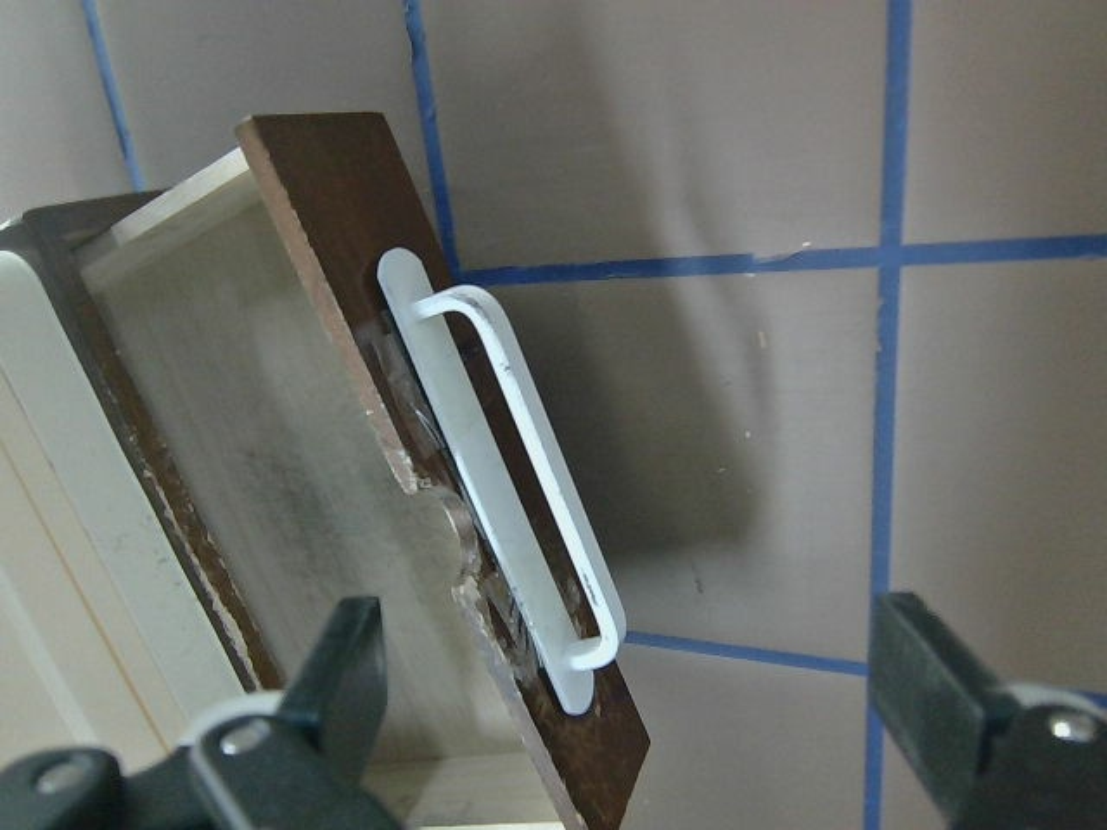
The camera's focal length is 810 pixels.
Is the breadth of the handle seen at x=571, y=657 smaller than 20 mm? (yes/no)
no
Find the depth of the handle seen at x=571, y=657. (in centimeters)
33.4 cm
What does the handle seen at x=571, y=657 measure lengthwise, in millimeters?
163 mm
